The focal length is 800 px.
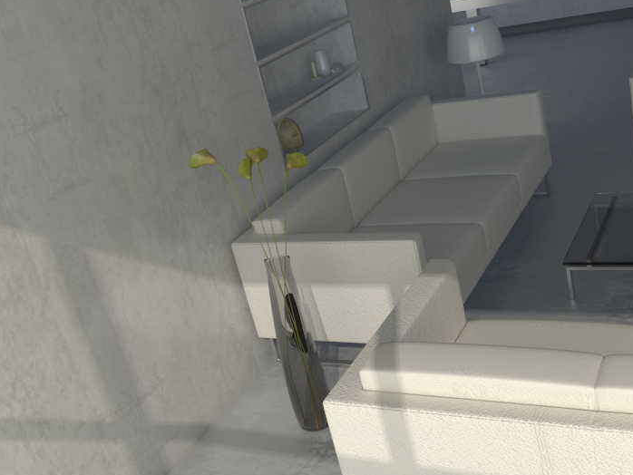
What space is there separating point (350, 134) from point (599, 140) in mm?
1849

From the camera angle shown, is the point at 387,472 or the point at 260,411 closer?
the point at 387,472

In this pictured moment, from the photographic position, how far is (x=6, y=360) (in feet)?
7.66

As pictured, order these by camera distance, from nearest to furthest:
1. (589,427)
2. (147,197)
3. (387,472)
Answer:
(589,427) < (387,472) < (147,197)

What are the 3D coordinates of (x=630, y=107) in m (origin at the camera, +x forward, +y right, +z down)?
(5.54, 2.18, -0.90)

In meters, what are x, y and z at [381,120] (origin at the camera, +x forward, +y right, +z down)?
(4.19, 0.34, -0.61)

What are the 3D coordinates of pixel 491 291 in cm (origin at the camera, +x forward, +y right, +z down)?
(358, 78, 24)

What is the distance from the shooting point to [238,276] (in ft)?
10.8

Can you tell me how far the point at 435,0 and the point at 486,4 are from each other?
1483 millimetres

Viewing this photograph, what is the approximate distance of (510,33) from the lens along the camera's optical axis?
8894mm

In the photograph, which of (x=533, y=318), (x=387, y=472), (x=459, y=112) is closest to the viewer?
(x=387, y=472)

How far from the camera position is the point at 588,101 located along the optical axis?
5915mm

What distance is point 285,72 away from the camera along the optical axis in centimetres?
403

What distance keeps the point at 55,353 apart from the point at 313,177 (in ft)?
4.79

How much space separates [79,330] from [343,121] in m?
2.08

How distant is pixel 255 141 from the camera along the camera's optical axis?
11.2ft

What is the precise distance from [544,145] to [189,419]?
7.79 feet

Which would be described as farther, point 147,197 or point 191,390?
point 191,390

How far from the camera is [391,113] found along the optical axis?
14.0 ft

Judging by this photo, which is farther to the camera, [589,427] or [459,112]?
[459,112]

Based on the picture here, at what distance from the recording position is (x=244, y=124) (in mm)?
3354

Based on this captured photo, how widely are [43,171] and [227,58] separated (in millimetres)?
1066

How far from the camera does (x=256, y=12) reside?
3.82m
